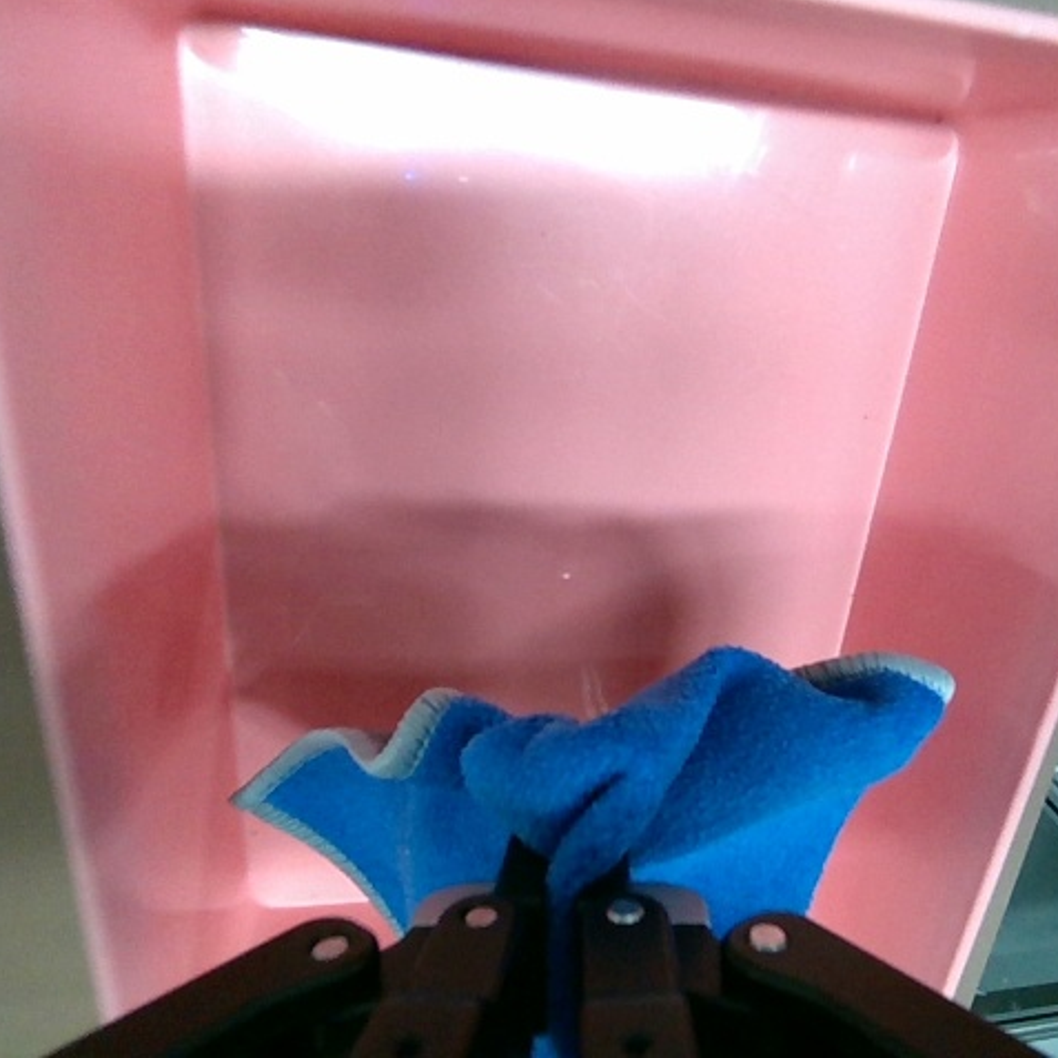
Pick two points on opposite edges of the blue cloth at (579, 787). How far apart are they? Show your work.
Actual span ≈ 12.5 cm
Opposite edges: (249, 783), (861, 792)
Span in pixels = √((861 − 249)² + (792 − 783)²) = 612 px
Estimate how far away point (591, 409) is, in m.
0.27
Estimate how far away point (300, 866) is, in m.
0.32
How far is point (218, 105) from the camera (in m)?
0.22
